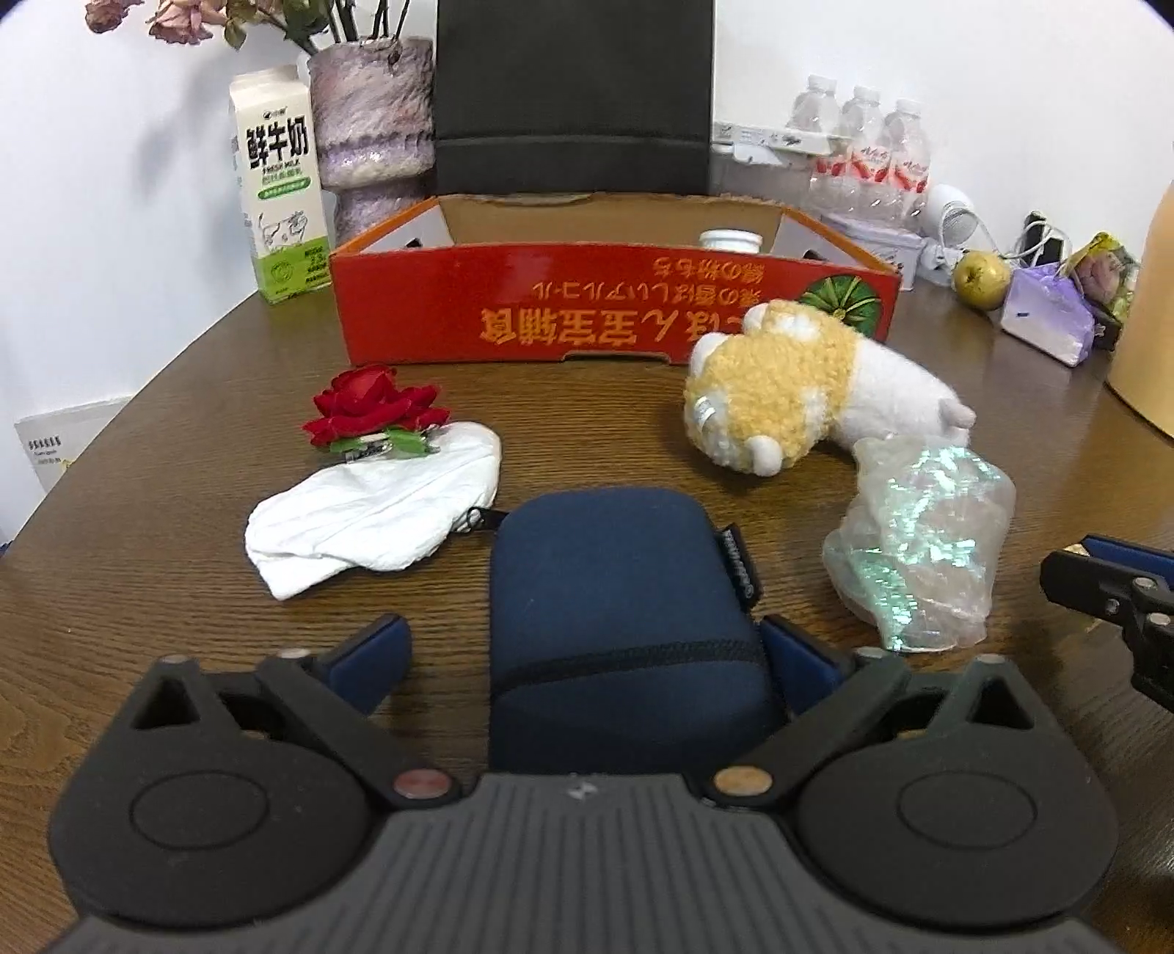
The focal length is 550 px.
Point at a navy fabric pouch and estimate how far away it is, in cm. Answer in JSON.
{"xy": [625, 650], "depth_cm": 12.3}
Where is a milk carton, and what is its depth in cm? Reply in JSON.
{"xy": [275, 150], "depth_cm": 36.0}
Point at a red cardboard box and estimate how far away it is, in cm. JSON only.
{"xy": [462, 276], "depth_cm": 26.9}
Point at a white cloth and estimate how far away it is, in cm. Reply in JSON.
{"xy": [376, 511], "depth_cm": 18.1}
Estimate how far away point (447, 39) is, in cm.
35.6
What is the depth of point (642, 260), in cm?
26.2
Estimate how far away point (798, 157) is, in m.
0.422
